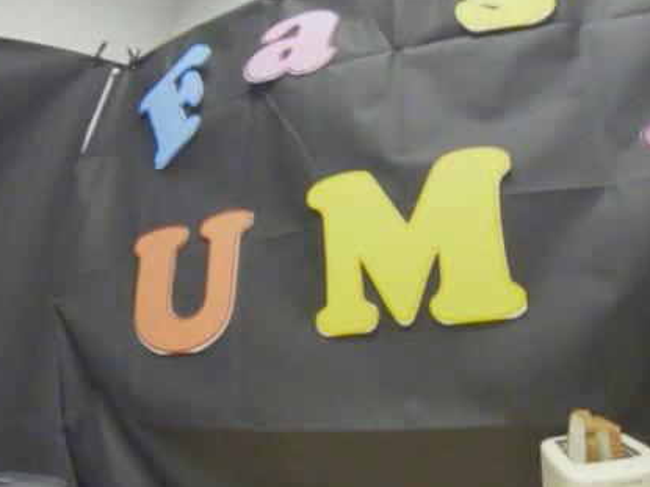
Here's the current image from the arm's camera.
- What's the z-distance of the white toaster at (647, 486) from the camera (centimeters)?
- 38 cm.
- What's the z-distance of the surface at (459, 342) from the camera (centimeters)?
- 74 cm.
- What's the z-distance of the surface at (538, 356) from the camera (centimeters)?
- 67 cm.
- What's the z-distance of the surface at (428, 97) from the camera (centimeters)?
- 90 cm.
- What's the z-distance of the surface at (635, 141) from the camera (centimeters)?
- 68 cm.
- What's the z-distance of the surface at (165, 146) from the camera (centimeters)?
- 121 cm.
